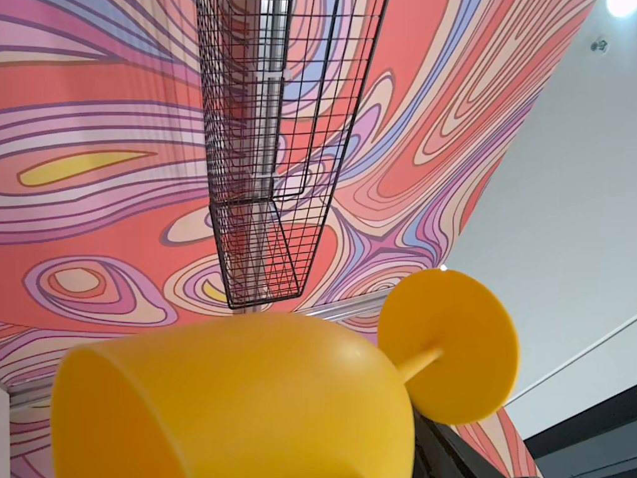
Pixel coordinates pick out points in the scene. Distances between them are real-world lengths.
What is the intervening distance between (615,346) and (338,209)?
67.68 inches

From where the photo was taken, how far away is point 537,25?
621 millimetres

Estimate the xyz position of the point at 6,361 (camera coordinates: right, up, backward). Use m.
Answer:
(-0.534, -0.196, -0.689)

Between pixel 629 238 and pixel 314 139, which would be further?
pixel 629 238

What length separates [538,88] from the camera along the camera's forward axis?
28.45 inches

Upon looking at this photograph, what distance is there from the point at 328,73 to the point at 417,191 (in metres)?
0.324

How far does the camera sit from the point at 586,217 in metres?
1.808

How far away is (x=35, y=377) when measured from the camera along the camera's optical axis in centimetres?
75.6

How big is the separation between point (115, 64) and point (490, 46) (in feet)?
1.581

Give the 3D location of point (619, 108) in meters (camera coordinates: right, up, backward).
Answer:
(1.109, 0.439, -1.639)

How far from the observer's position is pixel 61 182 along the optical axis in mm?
499

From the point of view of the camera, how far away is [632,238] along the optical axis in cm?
167.1

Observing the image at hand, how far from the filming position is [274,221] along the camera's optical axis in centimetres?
68.5

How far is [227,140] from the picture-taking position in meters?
0.542

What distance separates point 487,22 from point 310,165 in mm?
286

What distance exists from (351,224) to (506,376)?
612 mm

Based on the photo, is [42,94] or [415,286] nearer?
[415,286]

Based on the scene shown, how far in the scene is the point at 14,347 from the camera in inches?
26.41

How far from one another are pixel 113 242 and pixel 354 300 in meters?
0.572

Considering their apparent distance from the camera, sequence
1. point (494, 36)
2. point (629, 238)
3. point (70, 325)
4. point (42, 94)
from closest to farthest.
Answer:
point (42, 94) → point (494, 36) → point (70, 325) → point (629, 238)

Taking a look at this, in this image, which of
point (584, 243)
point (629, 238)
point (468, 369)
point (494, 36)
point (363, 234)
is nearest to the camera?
point (468, 369)

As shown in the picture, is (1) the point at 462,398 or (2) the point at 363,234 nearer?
(1) the point at 462,398

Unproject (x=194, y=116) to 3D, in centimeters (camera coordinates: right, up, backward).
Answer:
(-14.6, 13.2, -50.8)
